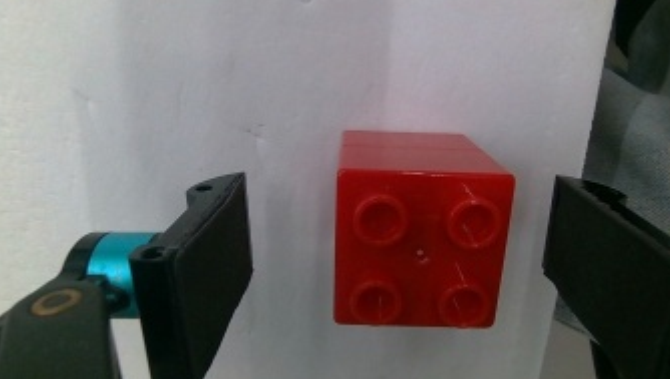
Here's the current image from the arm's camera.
- What's the camera's distance to point <414, 305>?
- 3.3 inches from the camera.
- please estimate depth for point <426, 27>
- The camera is 4.1 inches from point <426, 27>.
- How far away does point <524, 83> sit from the point where this was shot?
- I'd estimate 4.3 inches.
- Could you tell me how far apart point <426, 27> and point <524, 83> really are?
- ~1.2 inches
- I'm trying to figure out if point <388, 269> or point <175, 75> is closer to the camera. Which?
- The closer one is point <388, 269>.
- How far into the scene is point <245, 103>, counting from the camera?
- It's about 4.4 inches away.
- Range to point <69, 113>?
- Roughly 4.5 inches.
- dist point <175, 75> to point <414, 305>?
- Approximately 3.2 inches.
